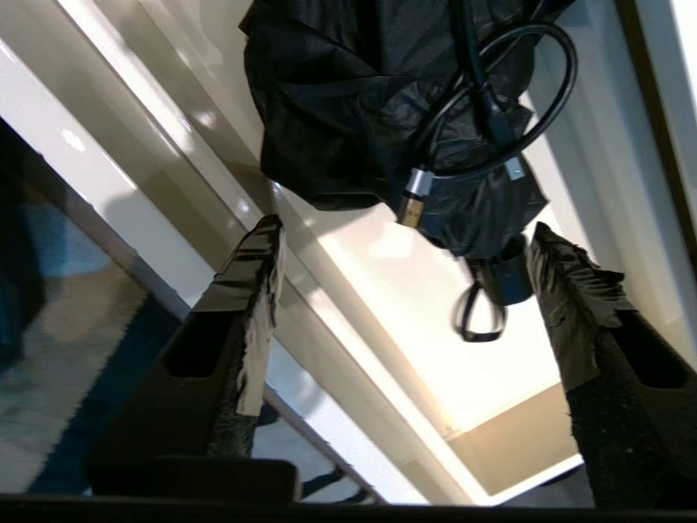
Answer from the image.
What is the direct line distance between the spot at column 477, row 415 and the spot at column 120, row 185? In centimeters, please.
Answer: around 34.9 centimeters
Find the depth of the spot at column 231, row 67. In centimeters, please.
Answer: around 25.9 centimeters
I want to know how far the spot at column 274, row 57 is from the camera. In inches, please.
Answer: around 7.7 inches
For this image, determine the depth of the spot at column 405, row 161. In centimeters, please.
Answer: around 21.3 centimeters
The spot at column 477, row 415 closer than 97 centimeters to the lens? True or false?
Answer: true
